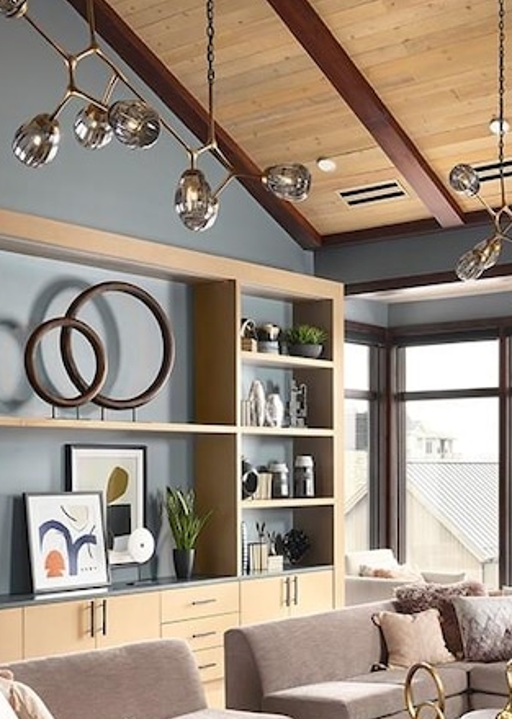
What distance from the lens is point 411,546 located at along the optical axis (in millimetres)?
10290

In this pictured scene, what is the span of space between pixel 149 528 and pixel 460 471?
3722 millimetres

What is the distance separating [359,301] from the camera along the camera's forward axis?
10.1 m

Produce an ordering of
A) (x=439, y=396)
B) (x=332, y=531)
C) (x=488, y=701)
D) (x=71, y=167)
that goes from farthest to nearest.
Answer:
(x=439, y=396) → (x=332, y=531) → (x=71, y=167) → (x=488, y=701)

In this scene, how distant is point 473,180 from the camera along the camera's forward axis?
4.89m

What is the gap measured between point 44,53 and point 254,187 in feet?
6.52

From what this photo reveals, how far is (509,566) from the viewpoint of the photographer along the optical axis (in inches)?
383

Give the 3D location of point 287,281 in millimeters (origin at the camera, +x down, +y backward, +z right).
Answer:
(-524, -8055, 214)

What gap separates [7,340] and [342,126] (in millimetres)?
2563

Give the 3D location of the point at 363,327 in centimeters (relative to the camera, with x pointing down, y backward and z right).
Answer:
(-27, -1024, 94)

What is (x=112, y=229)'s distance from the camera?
714cm

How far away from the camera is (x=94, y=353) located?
697 cm

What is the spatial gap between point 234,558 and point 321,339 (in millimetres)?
1861

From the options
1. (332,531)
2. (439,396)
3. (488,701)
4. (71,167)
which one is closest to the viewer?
(488,701)

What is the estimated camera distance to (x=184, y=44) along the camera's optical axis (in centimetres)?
720

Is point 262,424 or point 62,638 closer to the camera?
point 62,638

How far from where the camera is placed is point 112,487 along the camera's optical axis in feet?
23.2

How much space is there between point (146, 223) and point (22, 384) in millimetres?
1405

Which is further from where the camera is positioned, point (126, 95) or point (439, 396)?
point (439, 396)

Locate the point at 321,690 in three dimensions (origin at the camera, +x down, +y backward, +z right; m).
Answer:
(1.55, -5.35, 0.31)

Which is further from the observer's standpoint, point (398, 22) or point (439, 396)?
point (439, 396)

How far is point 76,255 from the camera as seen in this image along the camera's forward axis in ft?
22.1

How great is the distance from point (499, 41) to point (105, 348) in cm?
283
